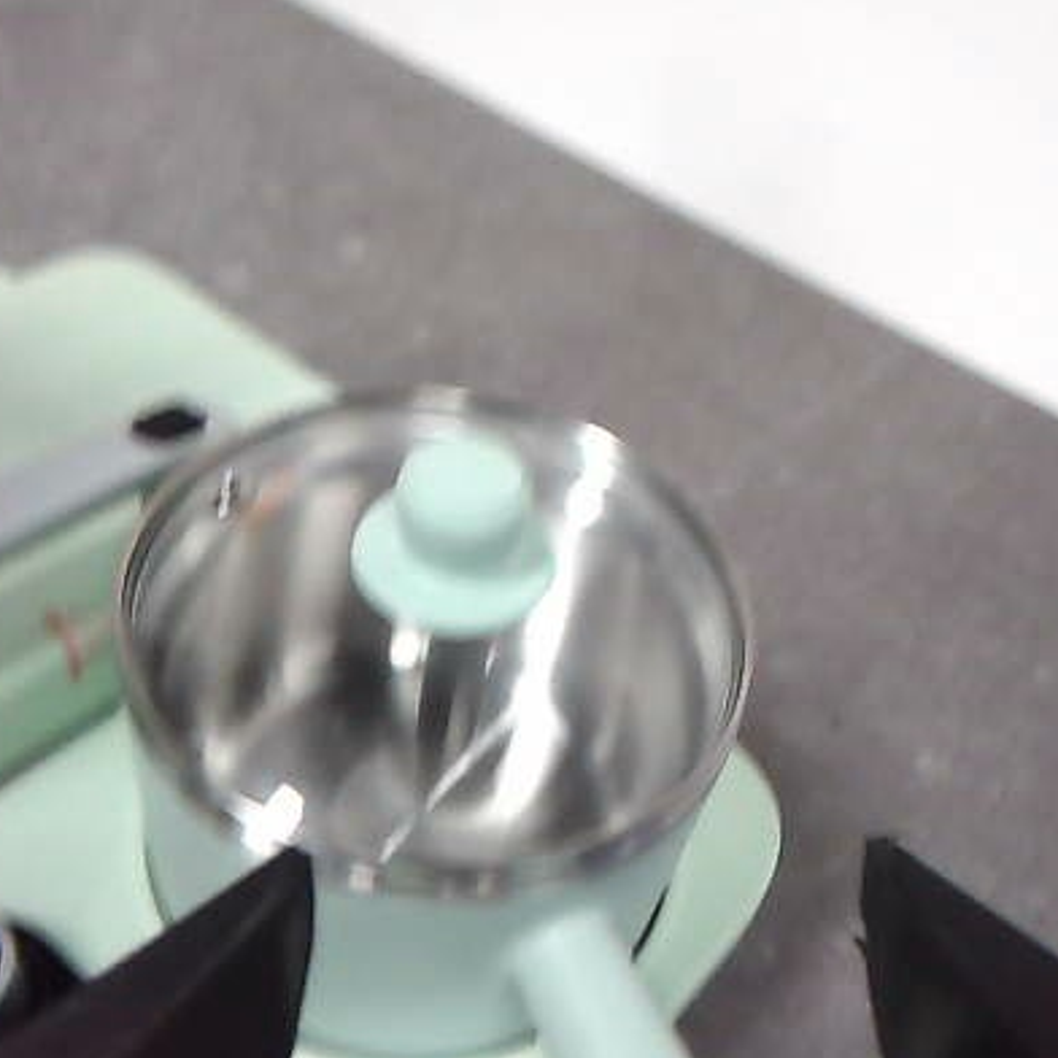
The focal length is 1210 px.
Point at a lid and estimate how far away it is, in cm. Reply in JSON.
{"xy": [387, 705], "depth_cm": 34.7}
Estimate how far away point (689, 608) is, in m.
0.327
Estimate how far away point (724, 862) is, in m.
0.374
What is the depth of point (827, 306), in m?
0.730
